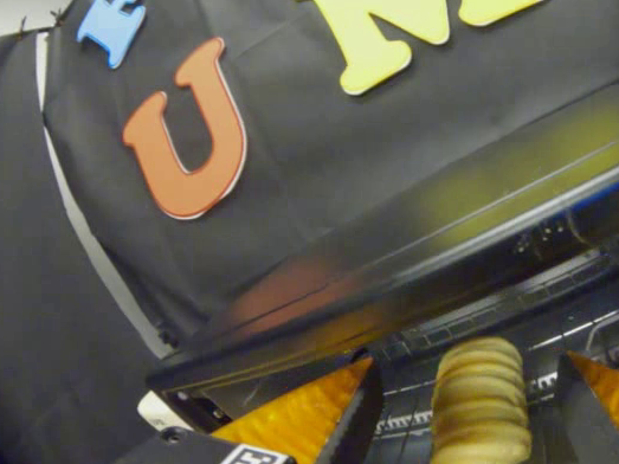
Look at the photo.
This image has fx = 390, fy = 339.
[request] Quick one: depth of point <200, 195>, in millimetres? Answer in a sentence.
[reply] Measured from the camera, point <200, 195> is 669mm away.
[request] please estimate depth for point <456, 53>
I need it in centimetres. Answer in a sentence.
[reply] Point <456, 53> sits 42.9cm from the camera.
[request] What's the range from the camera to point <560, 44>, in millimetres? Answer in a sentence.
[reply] The distance between the lens and point <560, 44> is 355mm.
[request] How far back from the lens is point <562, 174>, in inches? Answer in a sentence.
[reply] Relative to the camera, point <562, 174> sits at a depth of 3.1in.
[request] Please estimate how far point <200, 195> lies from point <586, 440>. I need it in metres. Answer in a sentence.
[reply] Taking depth into account, point <200, 195> and point <586, 440> are 0.667m apart.
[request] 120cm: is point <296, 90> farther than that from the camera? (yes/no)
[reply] No
